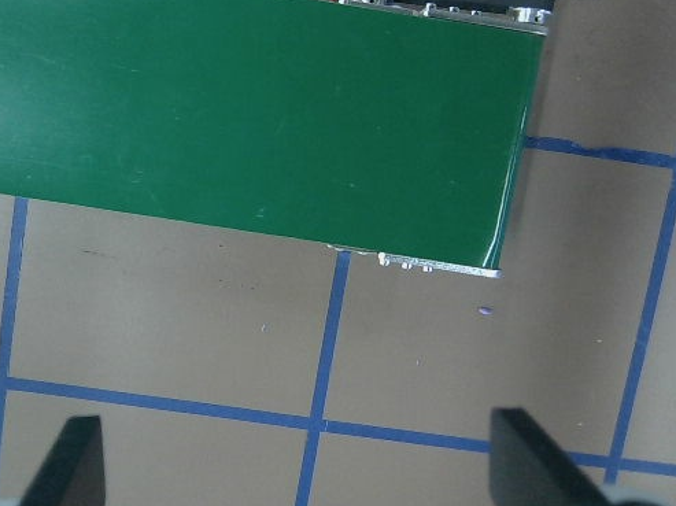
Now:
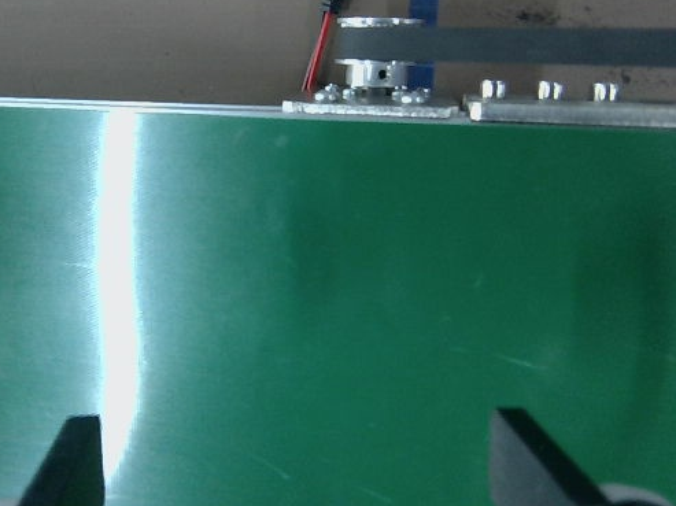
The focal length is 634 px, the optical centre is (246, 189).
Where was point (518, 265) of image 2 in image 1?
[435, 86]
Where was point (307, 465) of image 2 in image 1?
[326, 187]
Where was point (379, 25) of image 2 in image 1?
out of view
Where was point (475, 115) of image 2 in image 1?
[424, 15]
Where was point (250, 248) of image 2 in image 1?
[314, 69]
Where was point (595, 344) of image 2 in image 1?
[464, 125]
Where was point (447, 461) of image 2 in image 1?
[394, 184]
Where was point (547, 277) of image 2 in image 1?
[447, 92]
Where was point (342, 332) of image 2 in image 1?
[352, 115]
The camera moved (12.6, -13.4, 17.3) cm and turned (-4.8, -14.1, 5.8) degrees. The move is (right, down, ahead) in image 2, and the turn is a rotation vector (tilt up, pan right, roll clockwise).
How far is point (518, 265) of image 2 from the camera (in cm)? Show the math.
Same point in image 1: (435, 86)
Lens distortion: small
Without the rotation = (435, 86) rotated by (4.8, 14.1, -5.8) degrees = (612, -14)
Disparity in y = -14 - 265 = -279 px
Pixels from centre = -14 - 189 = -203 px
Depth = (focal length * move down - pixels from centre * move ahead) / disparity = (634 * (-13.4) - (-203) * 17.3) / (-279) = (-8495.6 - (-3511.9)) / (-279) = -4983.7 / (-279) = 17.9 cm
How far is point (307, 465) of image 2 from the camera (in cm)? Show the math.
Same point in image 1: (326, 187)
Lens distortion: small
Without the rotation = (326, 187) rotated by (4.8, 14.1, -5.8) degrees = (490, 115)
Disparity in y = 115 - 465 = -350 px
Pixels from centre = 115 - 189 = -74 px
Depth = (focal length * move down - pixels from centre * move ahead) / disparity = (634 * (-13.4) - (-74) * 17.3) / (-350) = (-8495.6 - (-1280.2)) / (-350) = -7215.4 / (-350) = 20.6 cm
